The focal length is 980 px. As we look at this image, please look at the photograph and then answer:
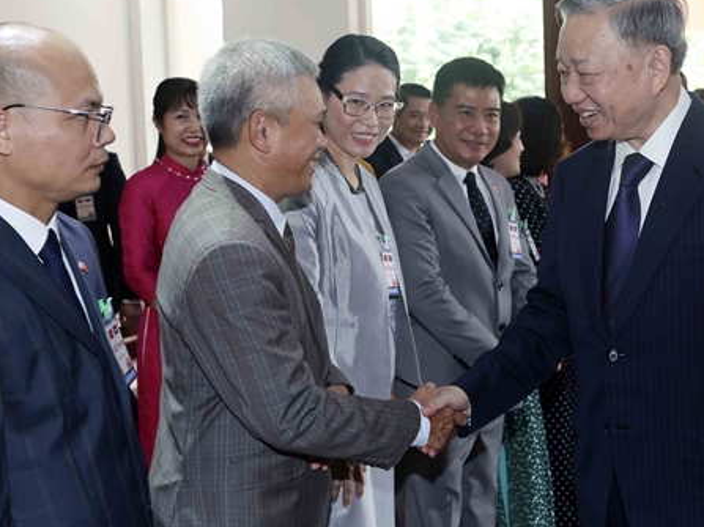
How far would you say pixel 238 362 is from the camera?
1606mm

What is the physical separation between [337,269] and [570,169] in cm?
70

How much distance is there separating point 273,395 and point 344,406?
179mm

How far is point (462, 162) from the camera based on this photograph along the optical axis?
2.99 metres

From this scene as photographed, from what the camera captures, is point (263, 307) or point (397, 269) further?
point (397, 269)

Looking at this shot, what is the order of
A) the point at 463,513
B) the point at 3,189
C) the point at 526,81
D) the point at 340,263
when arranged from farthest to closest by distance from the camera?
the point at 526,81 → the point at 463,513 → the point at 340,263 → the point at 3,189

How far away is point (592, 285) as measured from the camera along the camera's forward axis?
5.99ft

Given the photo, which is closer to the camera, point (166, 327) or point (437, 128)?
point (166, 327)

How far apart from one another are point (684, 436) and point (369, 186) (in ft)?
4.14

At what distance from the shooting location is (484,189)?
3099 millimetres

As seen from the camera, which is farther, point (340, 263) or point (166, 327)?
point (340, 263)

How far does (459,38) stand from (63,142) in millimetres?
7370

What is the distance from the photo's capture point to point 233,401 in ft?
5.37

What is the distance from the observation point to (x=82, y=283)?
1.54 meters

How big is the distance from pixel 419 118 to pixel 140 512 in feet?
13.0

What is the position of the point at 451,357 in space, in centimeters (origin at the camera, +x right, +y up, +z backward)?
(29, -28, -287)

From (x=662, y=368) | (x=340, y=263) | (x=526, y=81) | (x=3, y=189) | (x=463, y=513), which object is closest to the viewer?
(x=3, y=189)

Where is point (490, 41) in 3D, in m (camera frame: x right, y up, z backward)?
(1.18, 1.89, -8.27)

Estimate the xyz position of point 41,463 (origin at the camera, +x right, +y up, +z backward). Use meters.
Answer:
(-0.40, -0.26, -1.28)

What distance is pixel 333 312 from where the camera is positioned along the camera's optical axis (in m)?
2.47

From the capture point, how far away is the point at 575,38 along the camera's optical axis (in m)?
1.81

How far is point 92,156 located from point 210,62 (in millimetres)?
451

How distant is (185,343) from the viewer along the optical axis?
66.6 inches
